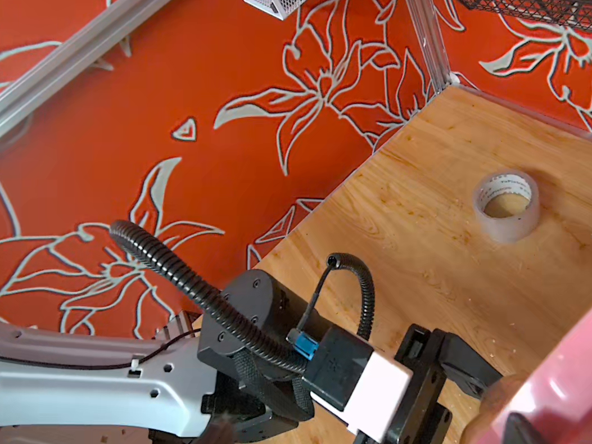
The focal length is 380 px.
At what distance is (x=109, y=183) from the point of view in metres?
0.67

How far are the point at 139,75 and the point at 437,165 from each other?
501 mm

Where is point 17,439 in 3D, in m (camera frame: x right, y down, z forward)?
(-0.228, 0.172, 0.373)

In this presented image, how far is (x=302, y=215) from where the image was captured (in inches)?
33.52

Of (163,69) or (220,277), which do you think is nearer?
(163,69)

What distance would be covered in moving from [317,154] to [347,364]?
0.64 meters

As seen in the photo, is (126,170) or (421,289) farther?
(126,170)

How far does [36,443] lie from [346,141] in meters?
0.64

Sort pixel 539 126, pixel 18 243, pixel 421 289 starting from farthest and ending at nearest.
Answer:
pixel 18 243, pixel 539 126, pixel 421 289

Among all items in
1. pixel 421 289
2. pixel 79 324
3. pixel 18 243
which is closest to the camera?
pixel 421 289

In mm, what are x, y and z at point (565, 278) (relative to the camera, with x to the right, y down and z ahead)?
(356, 70, 439)

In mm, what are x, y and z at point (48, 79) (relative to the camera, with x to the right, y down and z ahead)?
(-310, -172, 560)

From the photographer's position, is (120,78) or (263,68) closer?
(120,78)

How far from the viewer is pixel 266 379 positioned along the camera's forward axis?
0.864ft

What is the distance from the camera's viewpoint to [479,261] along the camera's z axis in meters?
0.52

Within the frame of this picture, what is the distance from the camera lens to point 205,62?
634 mm

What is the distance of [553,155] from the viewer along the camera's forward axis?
0.54 metres

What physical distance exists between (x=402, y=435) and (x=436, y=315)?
0.33m

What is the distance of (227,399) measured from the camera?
31.0 centimetres

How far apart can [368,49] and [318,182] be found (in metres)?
0.27

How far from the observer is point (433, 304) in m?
0.53

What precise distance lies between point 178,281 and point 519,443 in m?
0.15

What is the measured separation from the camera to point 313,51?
690 mm
